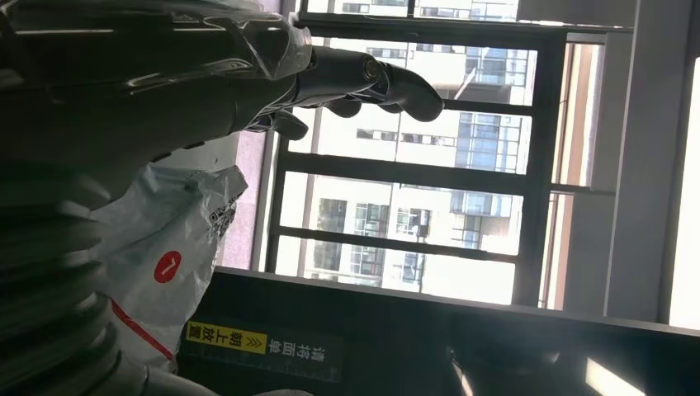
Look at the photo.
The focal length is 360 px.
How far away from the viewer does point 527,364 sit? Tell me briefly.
About 358 mm from the camera.
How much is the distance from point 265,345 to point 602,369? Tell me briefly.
344 mm or so.
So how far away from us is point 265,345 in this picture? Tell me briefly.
It's roughly 374 mm from the lens.
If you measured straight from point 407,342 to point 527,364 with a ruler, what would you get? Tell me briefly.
Looks like 124 mm.
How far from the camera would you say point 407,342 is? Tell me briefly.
Approximately 363 mm.
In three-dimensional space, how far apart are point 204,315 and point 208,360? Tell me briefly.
~47 mm
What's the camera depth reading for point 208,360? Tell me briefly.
The camera is 379 mm from point 208,360.
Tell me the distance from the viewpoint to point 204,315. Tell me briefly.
384 mm or so.
